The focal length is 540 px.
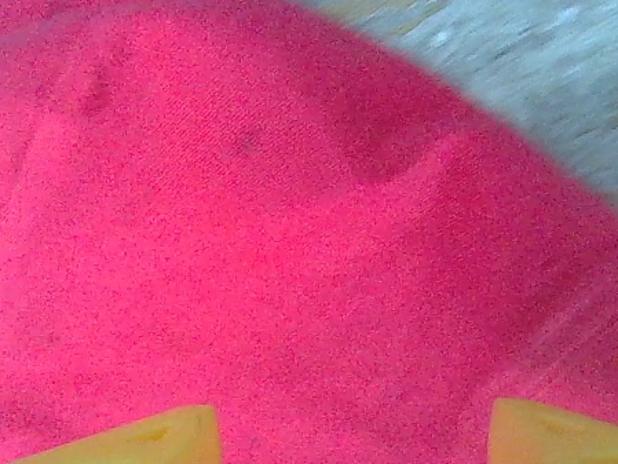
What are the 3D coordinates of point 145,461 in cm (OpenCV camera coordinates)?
(-2.2, 3.0, 7.3)

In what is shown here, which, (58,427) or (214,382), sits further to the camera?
(58,427)

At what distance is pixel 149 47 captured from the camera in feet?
0.481

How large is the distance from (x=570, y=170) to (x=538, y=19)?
0.105ft

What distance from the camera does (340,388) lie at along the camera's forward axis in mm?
145

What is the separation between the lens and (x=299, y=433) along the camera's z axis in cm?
15.4

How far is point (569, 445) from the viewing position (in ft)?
0.233

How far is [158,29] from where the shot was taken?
0.144m

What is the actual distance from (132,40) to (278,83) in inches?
1.79

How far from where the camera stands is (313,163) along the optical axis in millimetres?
134

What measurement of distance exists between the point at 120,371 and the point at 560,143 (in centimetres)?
14.9

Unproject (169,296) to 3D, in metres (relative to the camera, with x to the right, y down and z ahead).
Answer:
(-0.041, 0.019, 0.165)

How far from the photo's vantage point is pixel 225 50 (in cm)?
13.7

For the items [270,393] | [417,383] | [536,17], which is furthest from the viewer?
[270,393]

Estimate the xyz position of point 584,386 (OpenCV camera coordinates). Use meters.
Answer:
(0.062, 0.035, 0.116)

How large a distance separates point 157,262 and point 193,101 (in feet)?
0.164

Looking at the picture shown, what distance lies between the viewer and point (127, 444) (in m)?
0.078

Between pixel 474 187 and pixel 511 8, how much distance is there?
1.52 inches

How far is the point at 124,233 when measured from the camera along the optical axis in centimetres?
16.7

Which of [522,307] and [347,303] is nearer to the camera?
[522,307]

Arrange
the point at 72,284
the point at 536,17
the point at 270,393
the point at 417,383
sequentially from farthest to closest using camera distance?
1. the point at 72,284
2. the point at 270,393
3. the point at 417,383
4. the point at 536,17

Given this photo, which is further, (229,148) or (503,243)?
(229,148)

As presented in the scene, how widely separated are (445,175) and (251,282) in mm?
63
